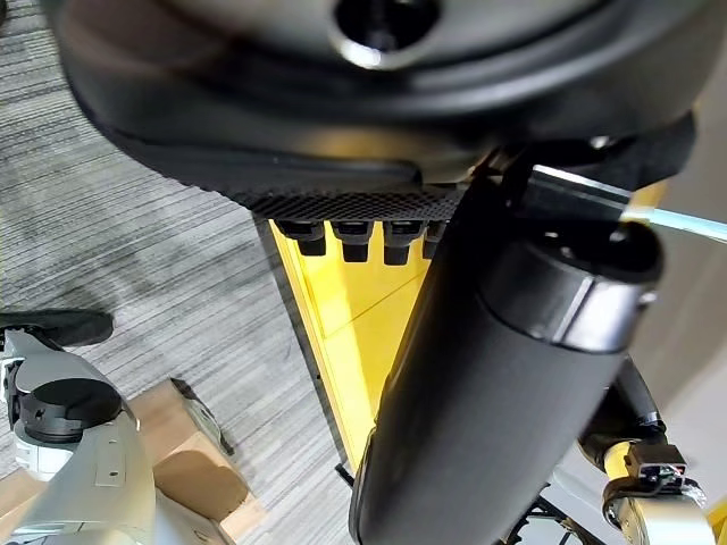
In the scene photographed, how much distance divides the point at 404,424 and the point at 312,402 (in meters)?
1.05

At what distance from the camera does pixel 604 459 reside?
0.31m

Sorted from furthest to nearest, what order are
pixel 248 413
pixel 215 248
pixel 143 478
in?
1. pixel 248 413
2. pixel 215 248
3. pixel 143 478

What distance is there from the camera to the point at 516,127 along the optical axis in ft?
0.15

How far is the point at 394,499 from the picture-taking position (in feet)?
0.24

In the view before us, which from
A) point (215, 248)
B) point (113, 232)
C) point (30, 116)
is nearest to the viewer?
point (30, 116)

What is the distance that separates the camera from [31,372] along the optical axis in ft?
1.27

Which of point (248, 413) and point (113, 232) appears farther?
point (248, 413)

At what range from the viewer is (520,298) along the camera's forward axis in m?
0.05

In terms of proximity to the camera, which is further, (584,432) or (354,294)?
(354,294)

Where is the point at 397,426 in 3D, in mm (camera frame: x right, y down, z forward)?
(3, 27, 70)

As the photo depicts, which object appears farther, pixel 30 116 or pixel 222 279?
pixel 222 279

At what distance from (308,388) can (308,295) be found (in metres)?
0.46

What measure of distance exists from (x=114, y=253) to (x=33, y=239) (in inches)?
3.97

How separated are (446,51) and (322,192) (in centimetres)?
3.5

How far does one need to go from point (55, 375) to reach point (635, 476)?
0.57m

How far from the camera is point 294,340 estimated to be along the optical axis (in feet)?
2.94

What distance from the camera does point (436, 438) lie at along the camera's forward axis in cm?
6.3

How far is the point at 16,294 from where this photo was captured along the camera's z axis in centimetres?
51.4

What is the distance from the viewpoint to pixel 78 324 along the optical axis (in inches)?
21.53

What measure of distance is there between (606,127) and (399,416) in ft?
0.19

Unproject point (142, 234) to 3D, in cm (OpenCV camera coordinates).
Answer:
(-41.3, -9.7, 59.1)

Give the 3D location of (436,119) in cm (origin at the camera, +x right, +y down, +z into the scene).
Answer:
(0.7, -2.2, 4.5)
